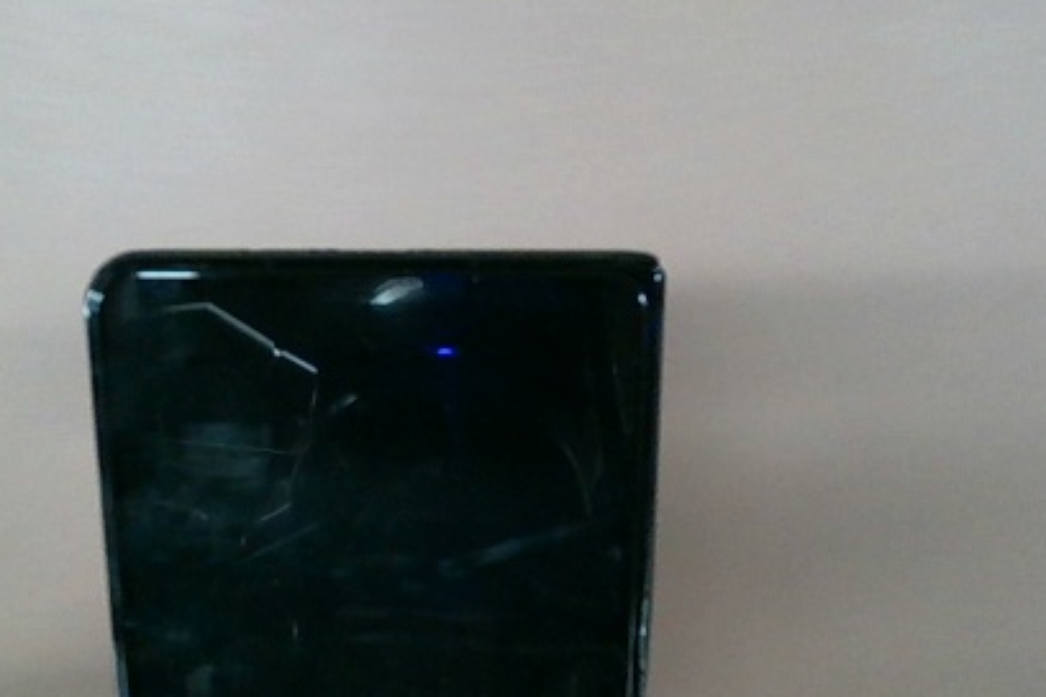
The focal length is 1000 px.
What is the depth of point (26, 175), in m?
0.250
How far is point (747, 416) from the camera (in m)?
0.280
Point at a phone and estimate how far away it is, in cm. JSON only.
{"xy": [378, 459], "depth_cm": 12.1}
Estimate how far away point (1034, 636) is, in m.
0.305
